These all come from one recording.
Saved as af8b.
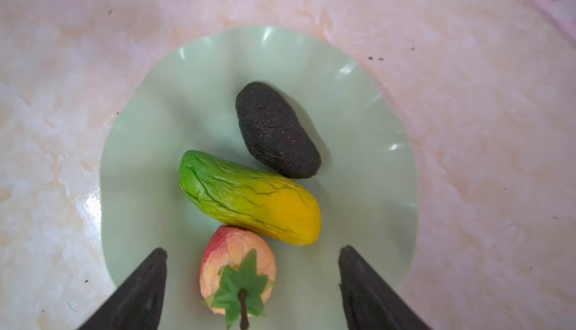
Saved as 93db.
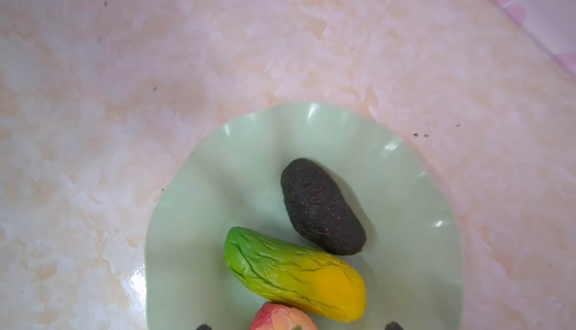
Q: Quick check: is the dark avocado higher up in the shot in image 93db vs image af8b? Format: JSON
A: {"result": "no"}
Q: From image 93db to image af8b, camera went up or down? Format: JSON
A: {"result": "down"}
